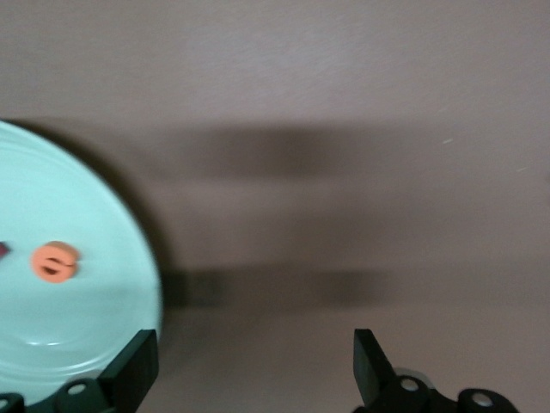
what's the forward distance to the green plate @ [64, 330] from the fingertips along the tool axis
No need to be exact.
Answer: around 0.05m
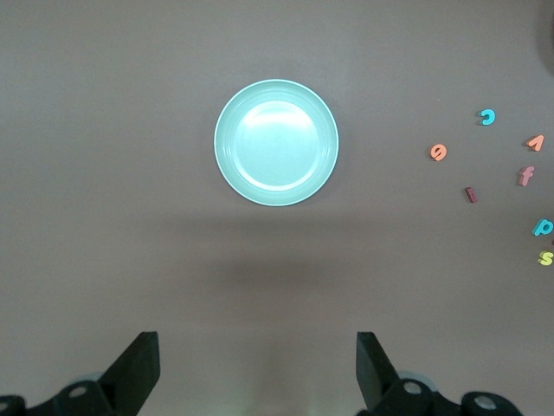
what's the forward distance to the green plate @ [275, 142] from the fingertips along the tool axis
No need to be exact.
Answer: around 0.40m
